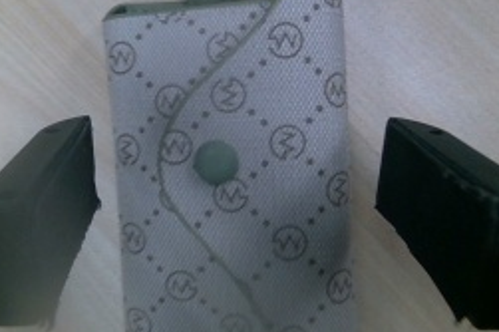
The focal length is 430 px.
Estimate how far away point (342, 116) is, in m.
0.107
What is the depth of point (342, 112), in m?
0.107
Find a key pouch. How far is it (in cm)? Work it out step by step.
Pixel: (225, 76)
Edge pixels: (118, 175), (348, 162)
Size in pixels = √((348 - 118)² + (175 - 162)²) = 230 px
Real size ≈ 6.0 cm
Depth = focal length · real size / size in pixels = 430 · 6.0 / 230 = 11.2 cm
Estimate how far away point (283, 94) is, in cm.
10.3
